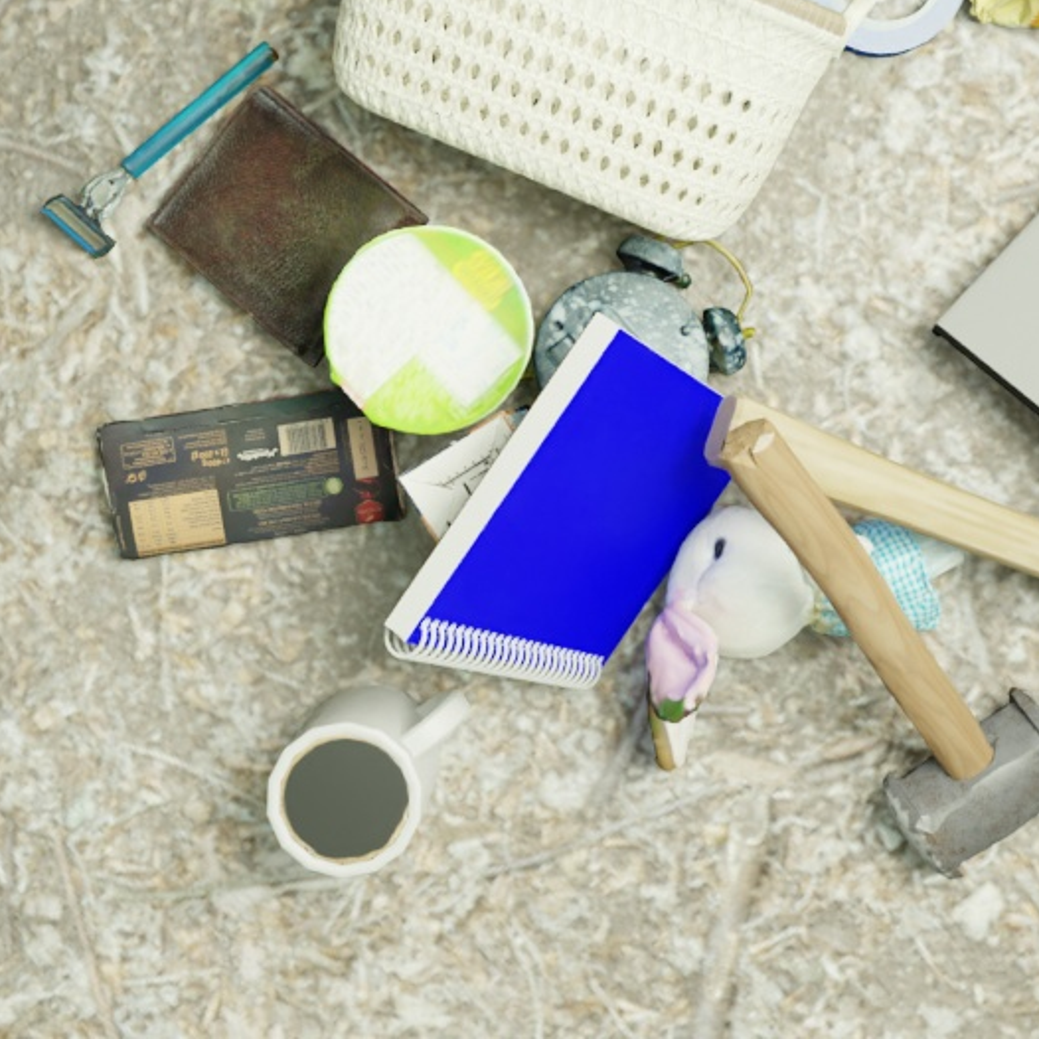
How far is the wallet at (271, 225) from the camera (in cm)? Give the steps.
Edges: (149, 219), (323, 359)
Real span: about 11.6 cm
Span in the image = sqrt((323 - 149)^2 + (359 - 219)^2) = 223 px
Focal length: about 1810 px
Depth = focal length * real span / span in the image = 1810 * 11.6 / 223 = 94.2 cm
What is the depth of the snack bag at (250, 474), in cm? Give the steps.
Edges: (106, 492), (392, 449)
Real span: about 15.2 cm
Span in the image = sqrt((392 - 106)^2 + (492 - 449)^2) = 289 px
Depth = focal length * real span / span in the image = 1810 * 15.2 / 289 = 95.2 cm
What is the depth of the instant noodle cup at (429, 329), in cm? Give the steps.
Edges: (322, 329), (534, 329)
Real span: about 10.5 cm
Span in the image = 534 - 322 = 212 px
Depth = focal length * real span / span in the image = 1810 * 10.5 / 212 = 89.6 cm
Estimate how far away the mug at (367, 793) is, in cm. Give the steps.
Edges: (280, 847), (468, 702)
Real span: about 12.0 cm
Span in the image = sqrt((468 - 280)^2 + (847 - 702)^2) = 237 px
Depth = focal length * real span / span in the image = 1810 * 12.0 / 237 = 91.6 cm
